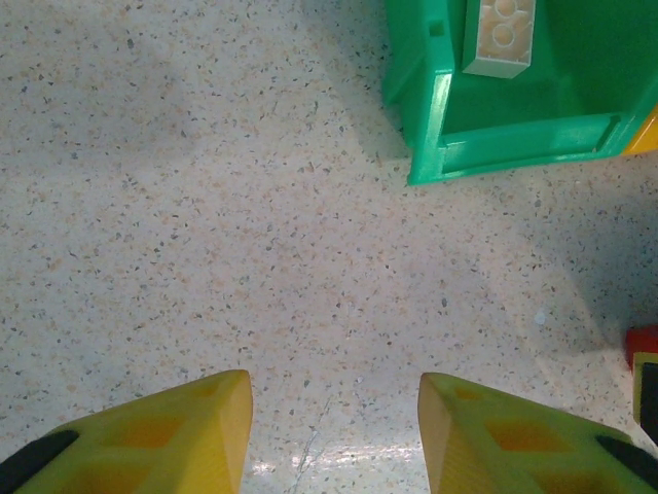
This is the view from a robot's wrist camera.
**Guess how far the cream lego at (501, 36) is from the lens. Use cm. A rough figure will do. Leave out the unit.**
22

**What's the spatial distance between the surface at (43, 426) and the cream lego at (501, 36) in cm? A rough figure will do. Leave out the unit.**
33

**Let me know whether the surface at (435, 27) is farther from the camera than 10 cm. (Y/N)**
Y.

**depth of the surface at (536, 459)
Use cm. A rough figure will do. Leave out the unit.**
6

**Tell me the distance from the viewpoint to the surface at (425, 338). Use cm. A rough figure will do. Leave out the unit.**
24

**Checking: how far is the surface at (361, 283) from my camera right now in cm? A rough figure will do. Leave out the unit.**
24

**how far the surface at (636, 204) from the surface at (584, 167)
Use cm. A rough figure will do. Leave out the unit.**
4

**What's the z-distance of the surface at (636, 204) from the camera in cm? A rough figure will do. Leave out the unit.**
25

